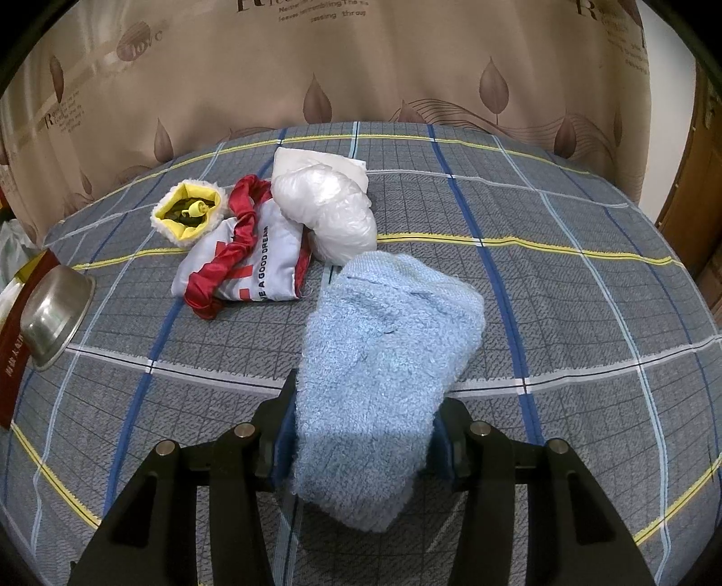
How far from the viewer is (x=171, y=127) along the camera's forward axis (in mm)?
314

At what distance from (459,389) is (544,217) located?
197mm

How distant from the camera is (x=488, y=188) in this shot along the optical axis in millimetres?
239

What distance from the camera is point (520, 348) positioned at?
0.421 feet

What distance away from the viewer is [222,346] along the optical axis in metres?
0.139

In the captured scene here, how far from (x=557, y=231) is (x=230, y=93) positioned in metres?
0.457

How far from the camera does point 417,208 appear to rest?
21.2cm

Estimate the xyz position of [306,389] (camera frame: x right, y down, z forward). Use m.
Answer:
(-0.019, 0.029, 0.092)

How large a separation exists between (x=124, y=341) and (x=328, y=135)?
0.334 metres

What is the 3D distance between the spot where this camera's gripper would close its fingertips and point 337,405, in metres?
0.044

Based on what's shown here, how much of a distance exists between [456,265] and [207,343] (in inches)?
6.22

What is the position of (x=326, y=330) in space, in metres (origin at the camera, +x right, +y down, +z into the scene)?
(-0.013, 0.009, 0.106)

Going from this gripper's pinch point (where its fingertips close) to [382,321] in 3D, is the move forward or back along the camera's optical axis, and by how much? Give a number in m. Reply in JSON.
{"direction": "back", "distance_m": 0.024}

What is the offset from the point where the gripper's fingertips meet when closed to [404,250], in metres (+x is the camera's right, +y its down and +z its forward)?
(0.028, -0.072, 0.050)

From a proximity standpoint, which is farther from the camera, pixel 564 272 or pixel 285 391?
pixel 564 272

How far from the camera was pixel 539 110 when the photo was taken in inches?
11.47

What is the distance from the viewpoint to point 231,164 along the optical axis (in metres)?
0.307

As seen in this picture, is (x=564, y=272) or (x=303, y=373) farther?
(x=564, y=272)

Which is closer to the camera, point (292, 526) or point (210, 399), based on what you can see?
point (292, 526)

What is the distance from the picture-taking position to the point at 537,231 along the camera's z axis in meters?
0.195

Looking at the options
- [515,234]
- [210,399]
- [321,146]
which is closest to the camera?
[210,399]

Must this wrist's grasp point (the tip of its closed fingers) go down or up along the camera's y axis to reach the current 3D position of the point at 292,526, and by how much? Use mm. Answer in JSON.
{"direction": "down", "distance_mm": 51}

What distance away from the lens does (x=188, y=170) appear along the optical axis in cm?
32.1

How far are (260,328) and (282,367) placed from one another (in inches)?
1.12

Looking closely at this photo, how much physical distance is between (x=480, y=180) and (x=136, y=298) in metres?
0.335

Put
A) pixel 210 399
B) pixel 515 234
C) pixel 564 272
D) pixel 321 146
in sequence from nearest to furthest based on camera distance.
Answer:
1. pixel 210 399
2. pixel 564 272
3. pixel 515 234
4. pixel 321 146

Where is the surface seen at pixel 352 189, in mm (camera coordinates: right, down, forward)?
(-5, -64, 146)
